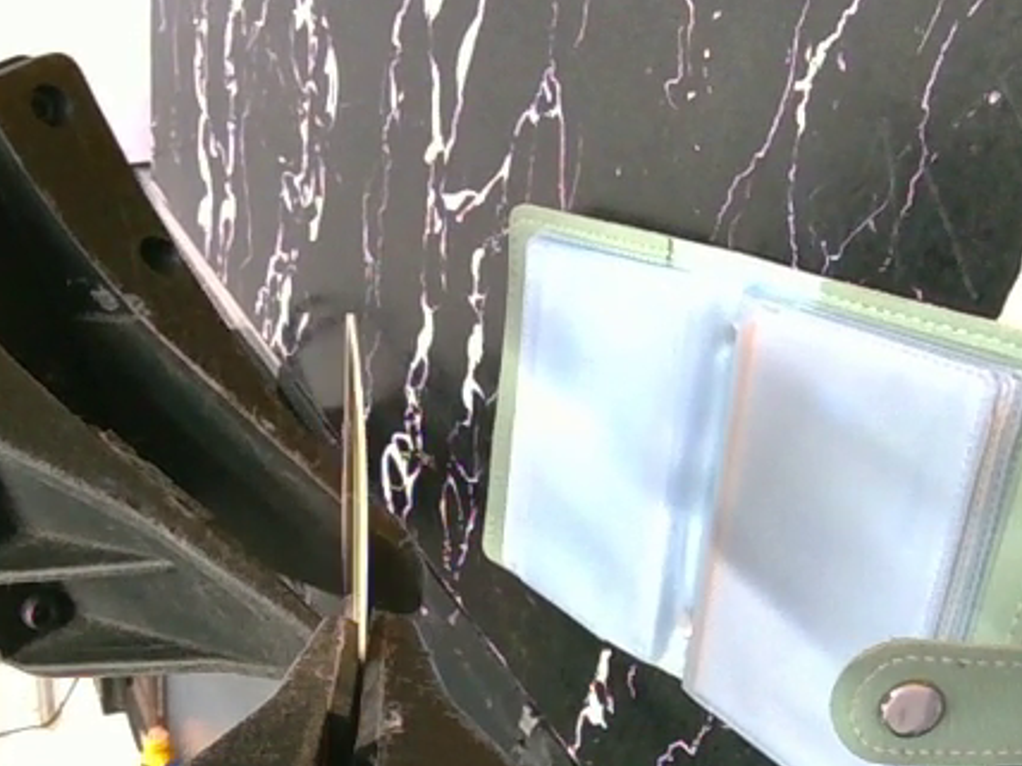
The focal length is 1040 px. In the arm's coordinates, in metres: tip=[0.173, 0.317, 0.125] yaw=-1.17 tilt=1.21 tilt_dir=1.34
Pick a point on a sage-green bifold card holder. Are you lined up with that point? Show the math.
Sage-green bifold card holder: pixel (793, 468)
Going straight down, the gripper lands at: (862, 543)
Error right in the picture ≈ -0.017 m
Error up in the picture ≈ 0.011 m
Picture right, in the arm's axes = (cos(yaw), sin(yaw)) = (cos(-1.17), sin(-1.17)) = (0.390, -0.921)
Picture up, in the arm's axes = (-sin(yaw), cos(yaw)) = (0.921, 0.390)
Move = error right × picture right + error up × picture up = -0.017 × (0.390, -0.921) + 0.011 × (0.921, 0.390) = (0.004, 0.020) m
New position = tip + move = (0.173, 0.317) + (0.004, 0.020) = (0.177, 0.337) m
Distance to move = √(0.004² + 0.020²) = 0.02040 m
Lined up (within 0.02 m)? 0.02040 ≥ 0.02, so no
